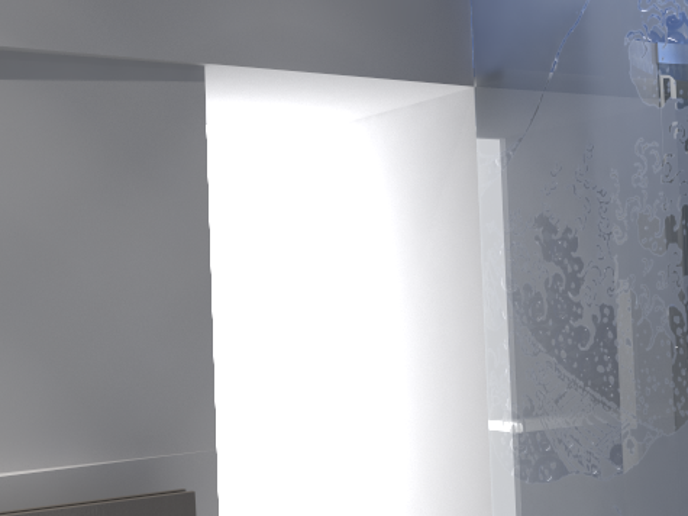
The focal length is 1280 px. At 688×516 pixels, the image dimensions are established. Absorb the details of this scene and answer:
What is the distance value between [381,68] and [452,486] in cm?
144

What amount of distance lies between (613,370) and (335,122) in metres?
1.77

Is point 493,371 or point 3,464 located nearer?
point 3,464

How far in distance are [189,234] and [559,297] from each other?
1109 millimetres

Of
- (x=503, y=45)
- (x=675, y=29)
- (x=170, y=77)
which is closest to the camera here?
(x=675, y=29)

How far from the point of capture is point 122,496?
342 cm

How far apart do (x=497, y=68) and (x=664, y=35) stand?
76cm

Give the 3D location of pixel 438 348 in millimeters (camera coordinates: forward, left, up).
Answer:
(4446, -327, -314)

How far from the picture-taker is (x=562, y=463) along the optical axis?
3.83 metres

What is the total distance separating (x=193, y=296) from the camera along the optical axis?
3703 millimetres

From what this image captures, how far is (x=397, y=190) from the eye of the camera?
466 centimetres

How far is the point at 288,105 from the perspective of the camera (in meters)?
4.51

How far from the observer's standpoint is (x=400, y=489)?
184 inches

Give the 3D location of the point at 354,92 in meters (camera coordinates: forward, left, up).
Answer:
(4.27, -0.04, 0.55)

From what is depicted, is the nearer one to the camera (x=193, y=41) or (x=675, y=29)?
(x=675, y=29)

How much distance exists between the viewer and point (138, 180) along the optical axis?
3639mm

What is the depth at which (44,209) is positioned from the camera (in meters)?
3.51

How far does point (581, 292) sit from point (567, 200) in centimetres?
28

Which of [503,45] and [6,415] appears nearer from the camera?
[6,415]

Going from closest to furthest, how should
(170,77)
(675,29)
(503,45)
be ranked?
(675,29) < (170,77) < (503,45)

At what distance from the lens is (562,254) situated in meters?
3.82

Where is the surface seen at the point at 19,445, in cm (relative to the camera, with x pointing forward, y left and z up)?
(344, 84, -49)

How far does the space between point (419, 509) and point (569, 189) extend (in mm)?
1407
